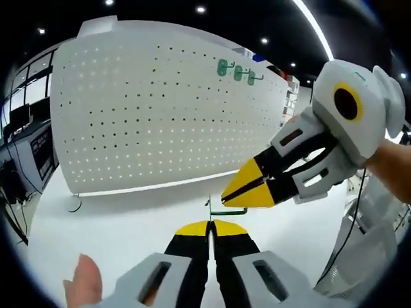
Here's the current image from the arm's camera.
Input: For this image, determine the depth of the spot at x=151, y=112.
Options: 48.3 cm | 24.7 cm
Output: 24.7 cm
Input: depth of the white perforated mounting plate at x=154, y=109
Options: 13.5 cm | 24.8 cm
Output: 24.8 cm
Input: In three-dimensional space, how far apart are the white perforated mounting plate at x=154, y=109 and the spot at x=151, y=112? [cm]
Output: 0.8 cm
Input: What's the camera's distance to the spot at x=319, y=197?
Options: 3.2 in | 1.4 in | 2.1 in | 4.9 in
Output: 3.2 in
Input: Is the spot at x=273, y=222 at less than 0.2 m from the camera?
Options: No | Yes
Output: No
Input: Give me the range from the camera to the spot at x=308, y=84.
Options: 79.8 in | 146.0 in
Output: 146.0 in
